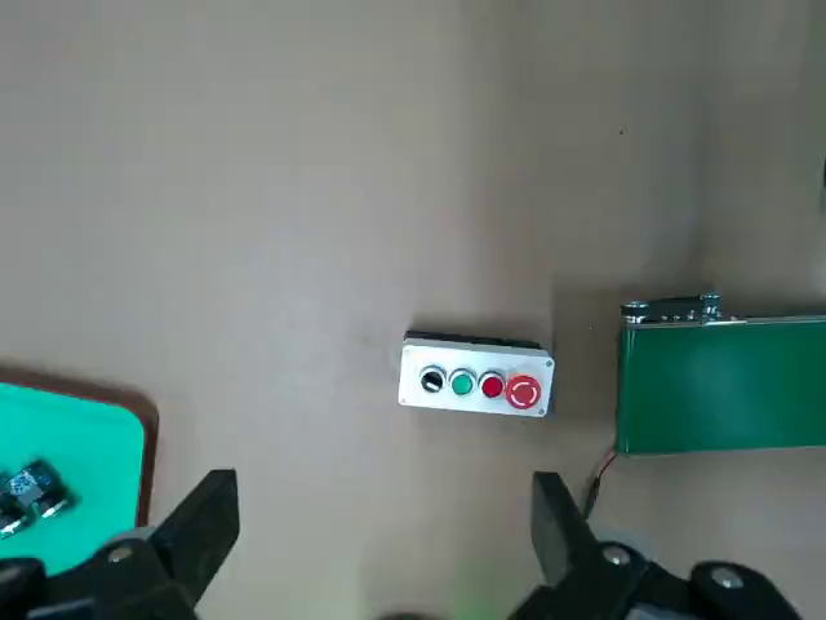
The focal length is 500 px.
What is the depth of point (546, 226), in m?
0.591
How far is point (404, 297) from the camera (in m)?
0.609
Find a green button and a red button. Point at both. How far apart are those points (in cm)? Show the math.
Green button: at (462, 384), depth ≈ 55.2 cm
Red button: at (523, 393), depth ≈ 54.6 cm
Offset across the image ≈ 6.6 cm
Depth offset = 55.2 − 54.6 = 0.6 cm
Total distance = √(offset across the image² + depth offset²) = √(6.6² + 0.6²) = 6.6 cm
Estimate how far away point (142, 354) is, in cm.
62.3
